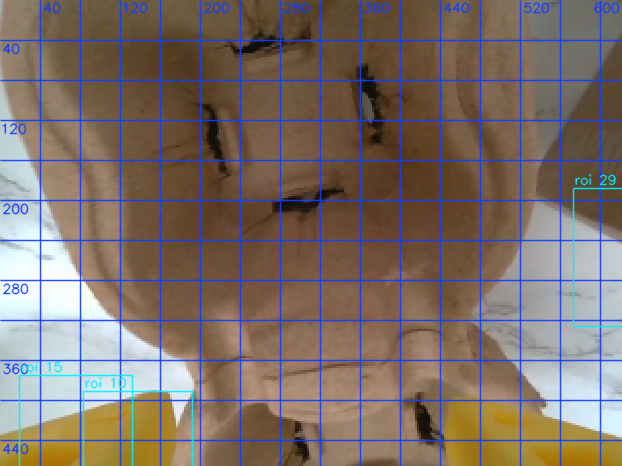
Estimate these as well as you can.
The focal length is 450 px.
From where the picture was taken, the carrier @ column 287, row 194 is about 13.5 centimeters away.
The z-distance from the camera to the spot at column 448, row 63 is 8.7 centimeters.
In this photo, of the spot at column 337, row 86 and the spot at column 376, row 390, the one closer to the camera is the spot at column 376, row 390.
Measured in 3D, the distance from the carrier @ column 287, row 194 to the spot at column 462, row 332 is 6.3 centimeters.
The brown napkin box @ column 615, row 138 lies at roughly 12.5 centimeters from the camera.
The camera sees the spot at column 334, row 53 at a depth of 12.3 centimeters.
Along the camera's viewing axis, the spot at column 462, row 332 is 10.1 centimeters out.
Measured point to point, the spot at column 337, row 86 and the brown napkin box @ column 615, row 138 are 7.9 centimeters apart.
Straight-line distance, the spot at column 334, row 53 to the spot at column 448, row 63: 4.4 centimeters.
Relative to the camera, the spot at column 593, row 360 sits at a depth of 17.9 centimeters.
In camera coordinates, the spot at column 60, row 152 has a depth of 9.5 centimeters.
